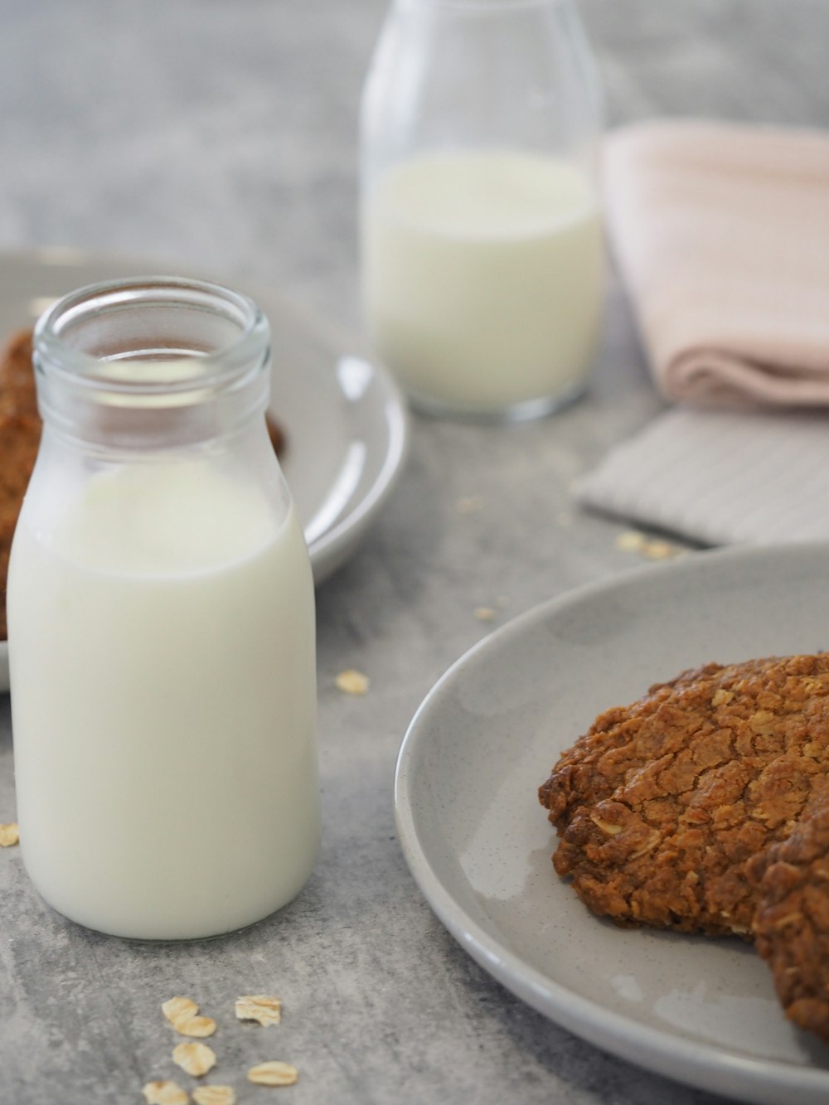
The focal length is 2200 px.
Is the glass milk bottle near (x=162, y=620) more than 0.1 metres wide, edge to edge? Yes or no? -> No.
Quick check: width of the jar neck near (x=152, y=362)? Roughly is fine. -> 0.05 metres.
What is the true length of the glass milk bottle near (x=162, y=620), not its size in pixels? Roughly is fine. -> 0.14 metres.
Next, the distance between the glass milk bottle near (x=162, y=620) and the bottle lip near (x=161, y=357). Roughly is fine. -> 0.06 metres.
So how far away from us is the jar neck near (x=152, y=362) in this picture? Roughly is fine. -> 0.50 metres.
From end to end, how long is the bottle lip near (x=161, y=357)? Roughly is fine. -> 0.05 metres.
